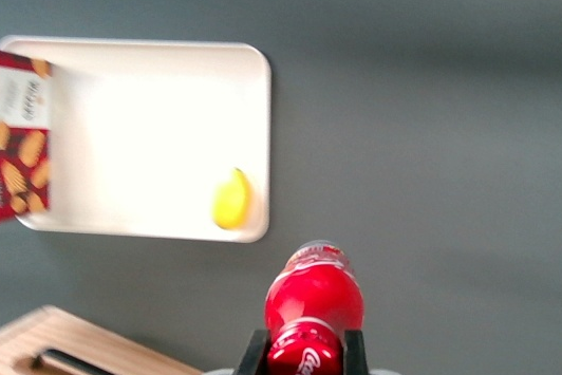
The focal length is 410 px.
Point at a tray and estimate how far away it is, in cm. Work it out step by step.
Pixel: (154, 119)
Opposite edges: (130, 234), (136, 41)
Size in pixels = √((136 − 130)² + (234 − 41)²) = 193 px
Physical size ≈ 27.2 cm
Depth = focal length × physical size / size in pixels = 410 × 27.2 / 193 = 57.8 cm
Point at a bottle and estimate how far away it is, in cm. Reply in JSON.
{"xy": [314, 299], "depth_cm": 16.8}
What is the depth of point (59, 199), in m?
0.597
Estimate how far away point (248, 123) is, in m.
0.559
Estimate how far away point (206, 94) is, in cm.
55.6
